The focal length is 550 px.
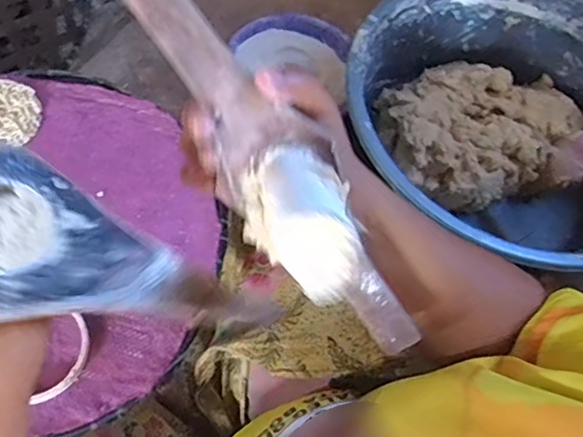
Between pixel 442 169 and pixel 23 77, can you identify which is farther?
pixel 442 169

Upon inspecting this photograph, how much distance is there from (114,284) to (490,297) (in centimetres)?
25.1

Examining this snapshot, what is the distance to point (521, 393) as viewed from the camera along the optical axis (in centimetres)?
28.4

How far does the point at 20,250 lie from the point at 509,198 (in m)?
0.716

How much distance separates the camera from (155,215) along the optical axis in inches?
20.02

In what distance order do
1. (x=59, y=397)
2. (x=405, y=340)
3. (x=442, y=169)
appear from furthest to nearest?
1. (x=442, y=169)
2. (x=59, y=397)
3. (x=405, y=340)

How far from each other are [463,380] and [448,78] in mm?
526

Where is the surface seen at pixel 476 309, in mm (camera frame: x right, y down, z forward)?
(119, 59, 372)

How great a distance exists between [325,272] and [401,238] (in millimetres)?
142

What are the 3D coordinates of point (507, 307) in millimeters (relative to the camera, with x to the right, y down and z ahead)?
(142, 59, 381)

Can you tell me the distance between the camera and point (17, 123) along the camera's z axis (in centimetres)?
51.9

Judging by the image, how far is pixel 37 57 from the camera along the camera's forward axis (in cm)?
74.4

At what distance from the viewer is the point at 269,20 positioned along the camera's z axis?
2.802 ft

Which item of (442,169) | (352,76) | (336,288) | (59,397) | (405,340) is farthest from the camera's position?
(442,169)

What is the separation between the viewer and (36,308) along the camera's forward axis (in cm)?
21.5

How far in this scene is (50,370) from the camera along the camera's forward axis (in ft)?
1.466

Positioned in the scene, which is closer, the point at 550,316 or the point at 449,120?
the point at 550,316

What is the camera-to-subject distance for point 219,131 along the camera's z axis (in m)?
0.283

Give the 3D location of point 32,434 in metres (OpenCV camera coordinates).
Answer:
(-0.205, 0.171, 0.424)

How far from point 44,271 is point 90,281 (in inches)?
0.81

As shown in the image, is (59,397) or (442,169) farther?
(442,169)

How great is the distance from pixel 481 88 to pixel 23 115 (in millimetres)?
570

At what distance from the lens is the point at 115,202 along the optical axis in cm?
51.3
